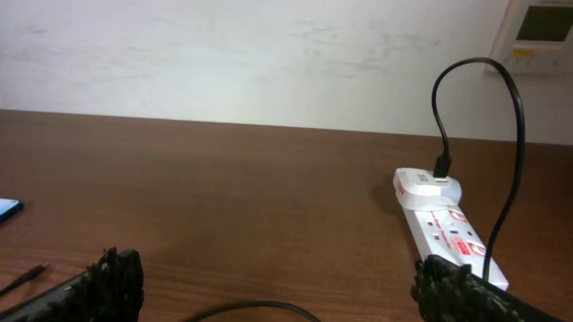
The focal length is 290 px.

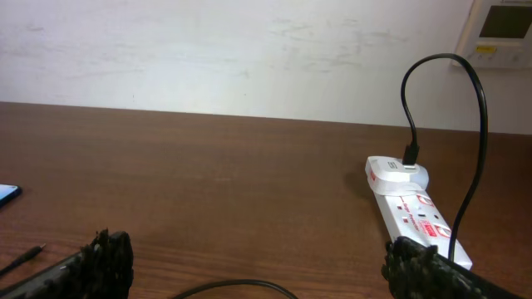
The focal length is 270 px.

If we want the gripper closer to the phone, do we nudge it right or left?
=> left
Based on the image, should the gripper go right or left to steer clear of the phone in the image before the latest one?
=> right
